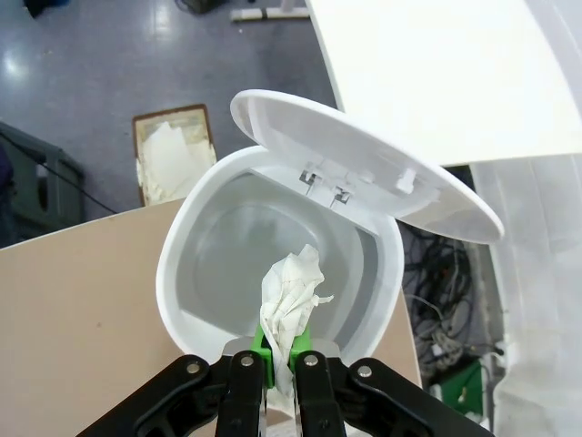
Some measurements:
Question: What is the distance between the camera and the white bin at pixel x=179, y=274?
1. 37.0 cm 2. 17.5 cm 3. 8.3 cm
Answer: 2

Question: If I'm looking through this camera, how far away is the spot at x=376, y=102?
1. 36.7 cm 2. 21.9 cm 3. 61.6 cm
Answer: 1

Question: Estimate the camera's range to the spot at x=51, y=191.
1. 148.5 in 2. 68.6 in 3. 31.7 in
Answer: 3

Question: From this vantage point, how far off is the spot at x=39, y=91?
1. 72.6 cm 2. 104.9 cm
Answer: 2

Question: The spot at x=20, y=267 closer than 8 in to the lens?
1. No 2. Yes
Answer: 1

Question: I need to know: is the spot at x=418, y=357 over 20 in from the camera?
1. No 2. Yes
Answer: 2

